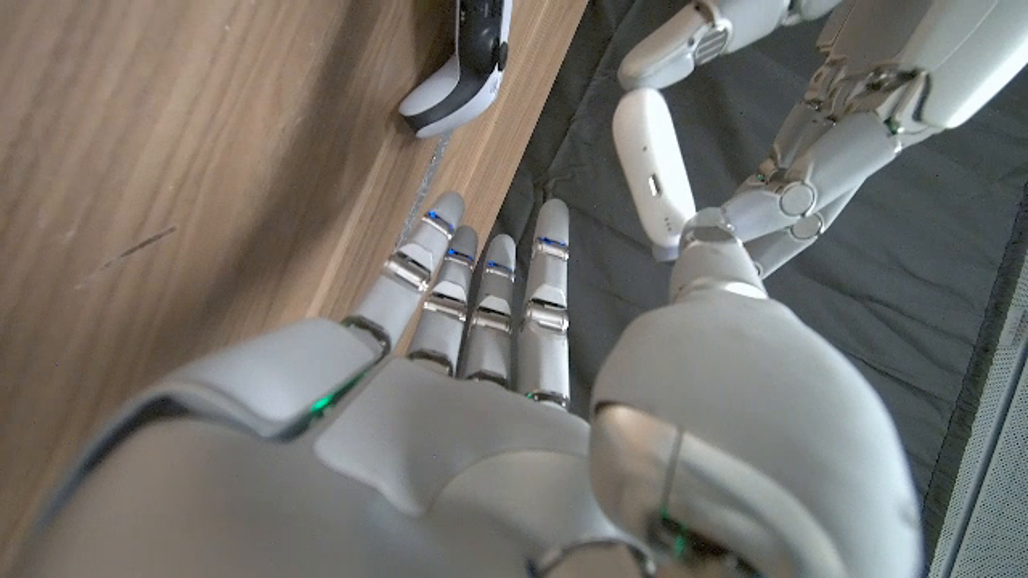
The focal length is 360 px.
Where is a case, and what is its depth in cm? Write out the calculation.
Pixel: (651, 166)
Edges: (626, 183), (685, 167)
Apparent size = sqrt((685 - 626)**2 + (183 - 167)**2) = 61 px
True size ~ 2.2 cm
Depth = focal length * true size / apparent size = 360 * 2.2 / 61 = 13.0 cm
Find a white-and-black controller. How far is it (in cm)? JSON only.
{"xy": [461, 66], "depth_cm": 25.5}
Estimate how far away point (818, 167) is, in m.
0.149
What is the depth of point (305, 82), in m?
0.185
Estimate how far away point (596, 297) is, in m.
0.591
